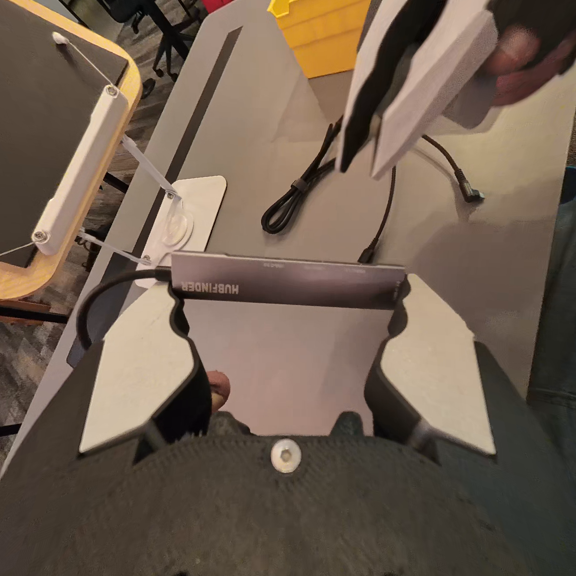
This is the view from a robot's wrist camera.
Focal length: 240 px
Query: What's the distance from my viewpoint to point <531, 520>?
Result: It's roughly 4.4 cm from the lens.
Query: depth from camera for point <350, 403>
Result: The camera is 24.1 cm from point <350, 403>.
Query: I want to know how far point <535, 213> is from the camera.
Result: The camera is 21.5 cm from point <535, 213>.
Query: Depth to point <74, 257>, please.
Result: It's about 224.5 cm away.
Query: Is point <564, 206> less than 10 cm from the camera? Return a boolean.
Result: False
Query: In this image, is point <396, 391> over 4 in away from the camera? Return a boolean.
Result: False
